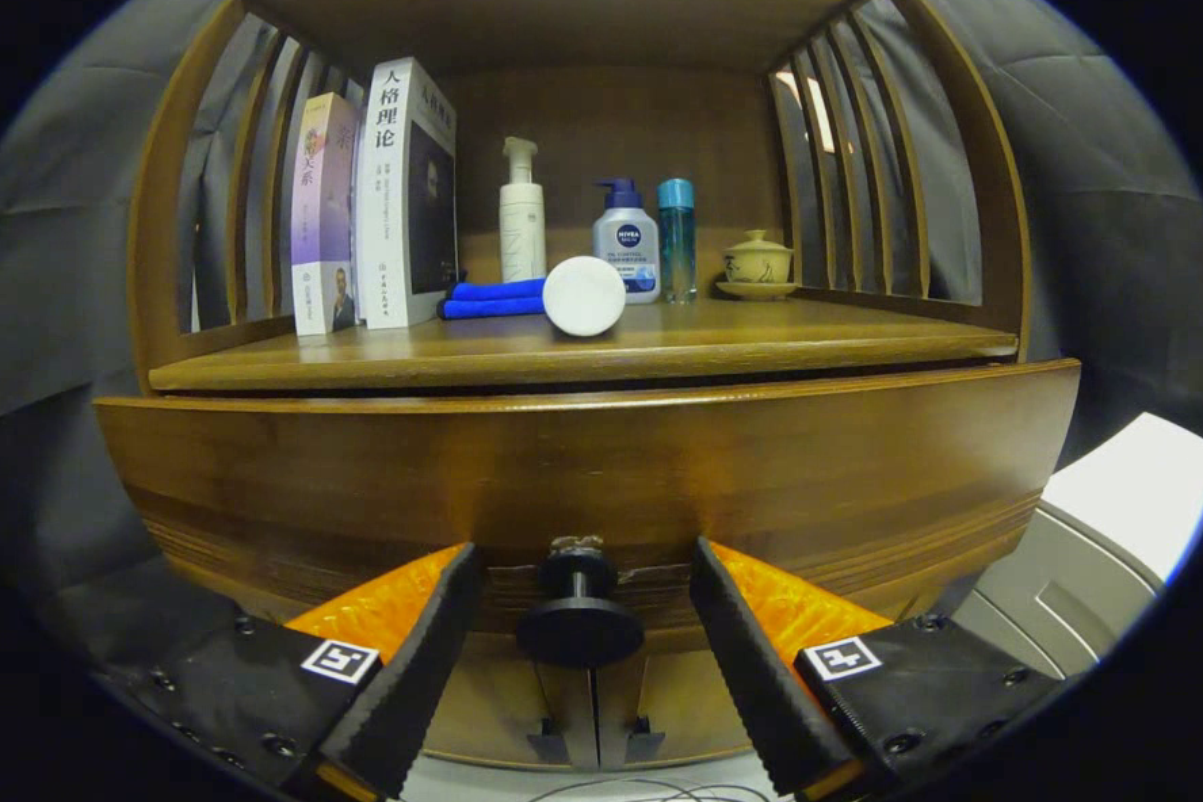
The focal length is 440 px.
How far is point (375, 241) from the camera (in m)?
0.284
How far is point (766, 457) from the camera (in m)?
0.139
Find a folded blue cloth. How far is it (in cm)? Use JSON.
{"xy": [492, 294], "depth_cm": 34.2}
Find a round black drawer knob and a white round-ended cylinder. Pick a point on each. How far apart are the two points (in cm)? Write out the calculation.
Round black drawer knob: at (577, 615), depth: about 10.9 cm
White round-ended cylinder: at (584, 297), depth: about 19.1 cm
Gap in the image plane: about 11.7 cm
Depth gap = 19.1 - 10.9 = 8.2 cm
Total distance = sqrt(gap in the image plane^2 + depth gap^2) = sqrt(11.7^2 + 8.2^2) = 14.3 cm
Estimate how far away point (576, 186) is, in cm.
47.0
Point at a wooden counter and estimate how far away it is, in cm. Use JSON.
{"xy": [799, 348], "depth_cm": 15.4}
